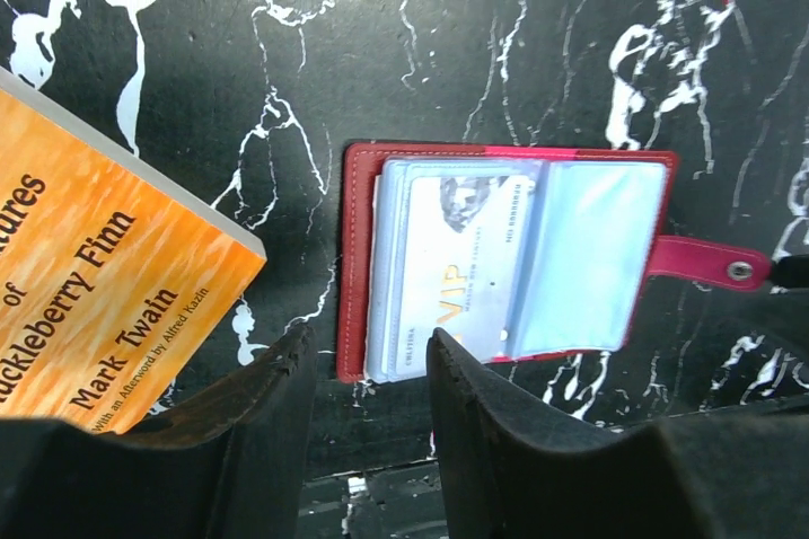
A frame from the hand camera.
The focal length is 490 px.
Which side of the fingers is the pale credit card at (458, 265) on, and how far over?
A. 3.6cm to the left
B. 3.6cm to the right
B.

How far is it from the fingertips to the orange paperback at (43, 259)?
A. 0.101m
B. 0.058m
A.

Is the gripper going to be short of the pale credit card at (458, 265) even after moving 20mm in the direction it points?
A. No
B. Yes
B.

